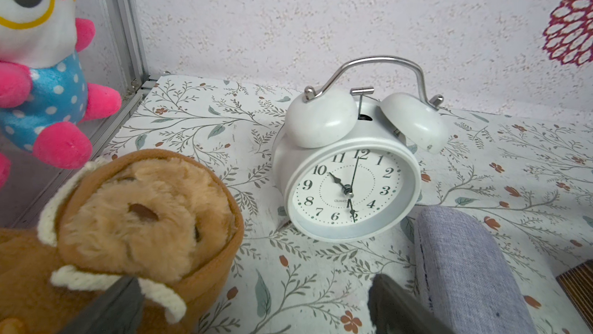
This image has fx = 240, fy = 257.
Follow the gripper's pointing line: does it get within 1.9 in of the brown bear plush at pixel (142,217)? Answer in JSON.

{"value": false}

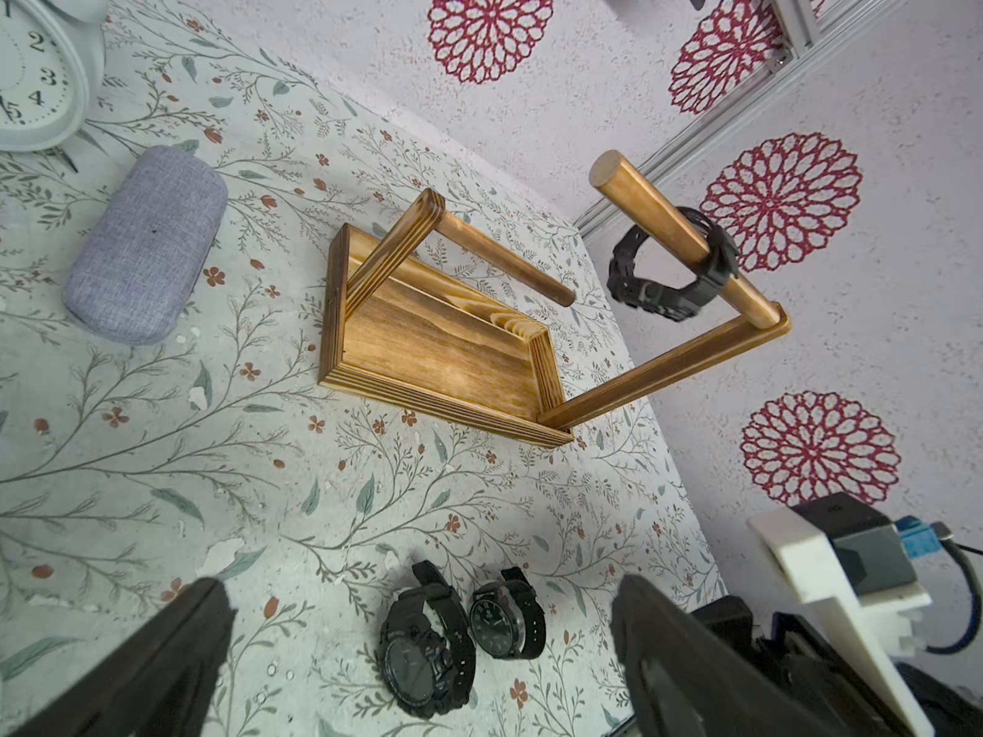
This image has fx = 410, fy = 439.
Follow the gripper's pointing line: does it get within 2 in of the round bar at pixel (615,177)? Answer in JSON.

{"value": false}

